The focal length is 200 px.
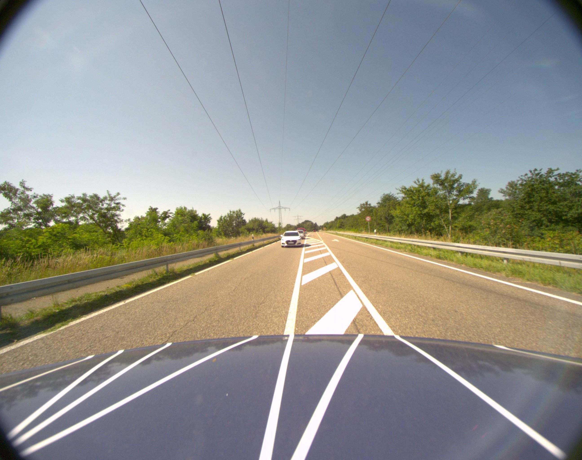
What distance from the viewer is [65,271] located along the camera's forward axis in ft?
23.8

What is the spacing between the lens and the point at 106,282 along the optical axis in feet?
16.2

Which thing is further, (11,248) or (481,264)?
(11,248)

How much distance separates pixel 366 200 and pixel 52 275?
5678 centimetres

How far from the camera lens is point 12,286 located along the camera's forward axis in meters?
5.94

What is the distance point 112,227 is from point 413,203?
1138 inches

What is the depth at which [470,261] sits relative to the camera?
7656 mm

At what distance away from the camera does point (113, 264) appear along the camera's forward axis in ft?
28.7

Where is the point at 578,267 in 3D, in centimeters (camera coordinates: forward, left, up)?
(459, -644, -80)

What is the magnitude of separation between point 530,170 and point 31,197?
157ft

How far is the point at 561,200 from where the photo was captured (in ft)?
71.3

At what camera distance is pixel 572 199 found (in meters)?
21.3

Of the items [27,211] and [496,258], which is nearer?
[496,258]

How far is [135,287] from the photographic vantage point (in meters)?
5.96

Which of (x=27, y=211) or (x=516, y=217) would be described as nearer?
(x=27, y=211)

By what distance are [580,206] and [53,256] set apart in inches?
1613

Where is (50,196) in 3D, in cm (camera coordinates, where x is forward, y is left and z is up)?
(1481, 1752, 260)

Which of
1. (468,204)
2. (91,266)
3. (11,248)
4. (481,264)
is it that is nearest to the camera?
(481,264)

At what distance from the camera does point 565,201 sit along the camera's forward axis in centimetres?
2114

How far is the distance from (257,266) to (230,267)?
1260 mm

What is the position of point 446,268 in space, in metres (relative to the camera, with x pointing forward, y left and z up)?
(7.81, -5.89, -1.38)

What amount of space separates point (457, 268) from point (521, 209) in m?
27.2

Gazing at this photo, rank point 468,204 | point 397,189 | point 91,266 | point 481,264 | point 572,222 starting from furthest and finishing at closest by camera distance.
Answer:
point 572,222
point 397,189
point 468,204
point 91,266
point 481,264
